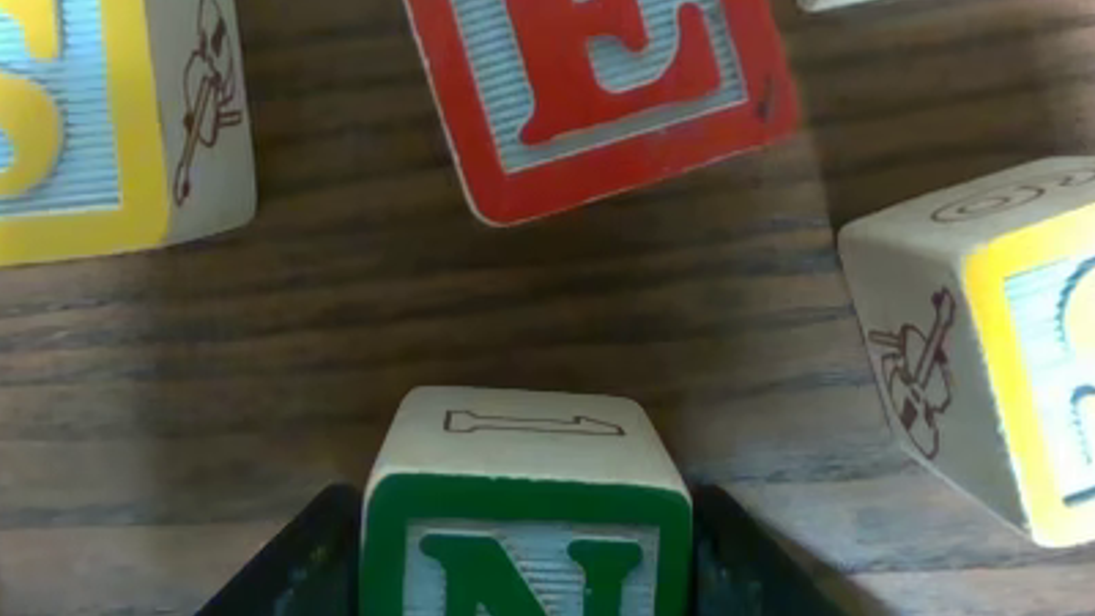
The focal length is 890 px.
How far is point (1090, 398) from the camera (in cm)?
8.0
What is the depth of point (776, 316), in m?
0.110
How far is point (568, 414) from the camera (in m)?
0.099
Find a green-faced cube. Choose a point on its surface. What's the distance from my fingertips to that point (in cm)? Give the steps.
Where the fingertips would meet: at (504, 537), depth ≈ 9.5 cm
Green-faced cube: at (526, 496), depth ≈ 7.9 cm
Ahead = object depth - fingertip depth = 7.9 - 9.5 = -1.6 cm
Right of the fingertips ≈ 0.2 cm
Down from the fingertips ≈ -0.9 cm
Total distance = √(ahead² + right² + down²) = √((-1.6)² + 0.2² + (-0.9)²) = 1.8 cm
